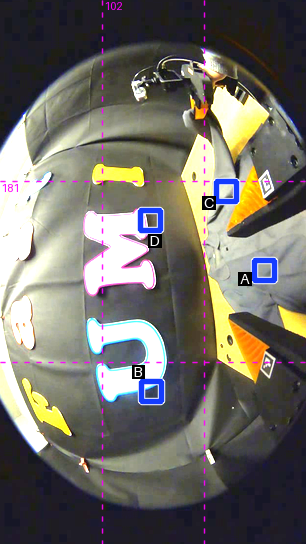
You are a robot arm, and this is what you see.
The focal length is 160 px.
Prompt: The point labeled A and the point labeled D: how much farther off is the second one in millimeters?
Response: about 338 mm

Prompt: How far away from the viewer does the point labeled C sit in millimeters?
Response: about 439 mm

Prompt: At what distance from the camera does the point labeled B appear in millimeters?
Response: about 492 mm

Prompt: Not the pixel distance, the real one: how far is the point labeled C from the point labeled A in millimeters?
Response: about 307 mm

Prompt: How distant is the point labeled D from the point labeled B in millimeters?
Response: about 728 mm

